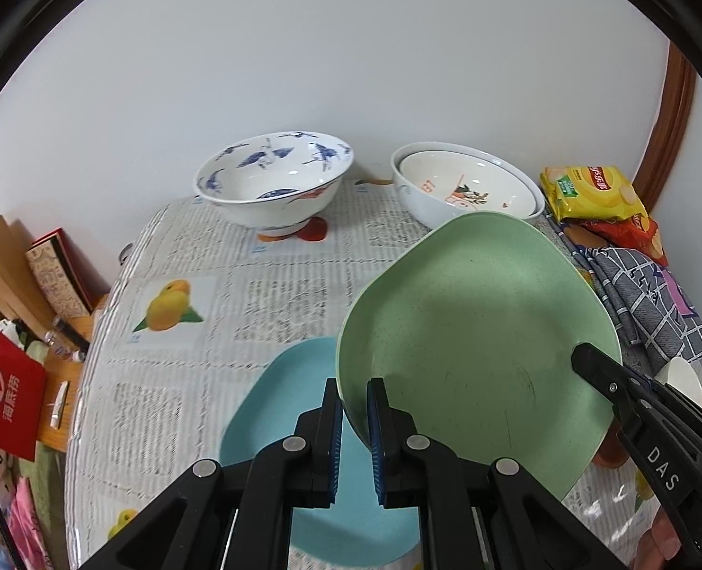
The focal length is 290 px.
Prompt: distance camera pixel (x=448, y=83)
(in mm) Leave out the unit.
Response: 318

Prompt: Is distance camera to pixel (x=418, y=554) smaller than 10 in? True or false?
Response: True.

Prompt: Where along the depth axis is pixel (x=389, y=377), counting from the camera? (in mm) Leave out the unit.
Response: 133

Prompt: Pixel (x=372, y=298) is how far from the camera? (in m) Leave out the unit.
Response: 0.136

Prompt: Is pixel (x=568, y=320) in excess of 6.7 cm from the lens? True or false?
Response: True.

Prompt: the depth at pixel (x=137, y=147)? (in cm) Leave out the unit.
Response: 32.5

